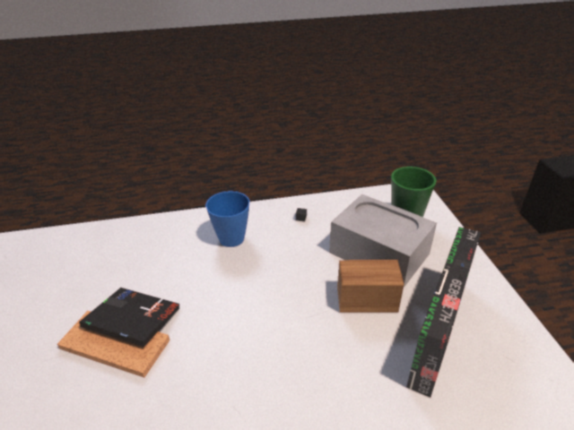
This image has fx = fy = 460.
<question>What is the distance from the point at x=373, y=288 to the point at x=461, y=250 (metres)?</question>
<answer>0.11 m</answer>
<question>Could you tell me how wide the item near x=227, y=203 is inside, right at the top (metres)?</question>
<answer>0.06 m</answer>
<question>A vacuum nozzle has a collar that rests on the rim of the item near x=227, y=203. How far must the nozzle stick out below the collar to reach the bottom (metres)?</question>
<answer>0.06 m</answer>
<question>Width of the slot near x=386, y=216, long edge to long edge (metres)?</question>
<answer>0.04 m</answer>
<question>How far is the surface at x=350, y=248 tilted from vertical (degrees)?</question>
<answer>0 deg</answer>
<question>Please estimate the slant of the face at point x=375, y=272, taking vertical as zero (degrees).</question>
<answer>90 deg</answer>
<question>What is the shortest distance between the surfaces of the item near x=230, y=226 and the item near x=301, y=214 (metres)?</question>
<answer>0.08 m</answer>
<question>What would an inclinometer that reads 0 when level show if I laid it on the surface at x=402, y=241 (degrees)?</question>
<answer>0 deg</answer>
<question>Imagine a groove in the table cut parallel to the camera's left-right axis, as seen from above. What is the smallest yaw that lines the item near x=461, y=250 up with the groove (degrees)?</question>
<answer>62 deg</answer>
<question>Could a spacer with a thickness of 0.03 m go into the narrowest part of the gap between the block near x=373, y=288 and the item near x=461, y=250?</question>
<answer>yes</answer>
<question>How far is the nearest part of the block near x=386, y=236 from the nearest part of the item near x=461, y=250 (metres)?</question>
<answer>0.04 m</answer>
